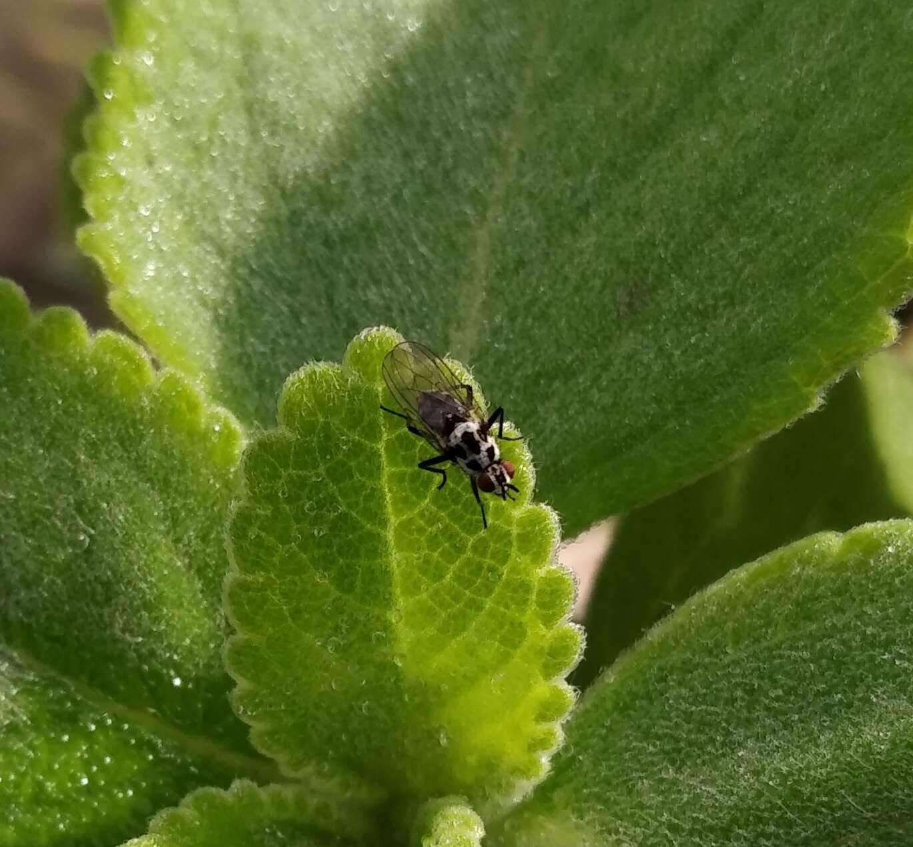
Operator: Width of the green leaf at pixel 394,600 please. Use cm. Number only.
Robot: 1.2
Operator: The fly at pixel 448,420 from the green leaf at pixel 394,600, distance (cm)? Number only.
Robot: 1.5
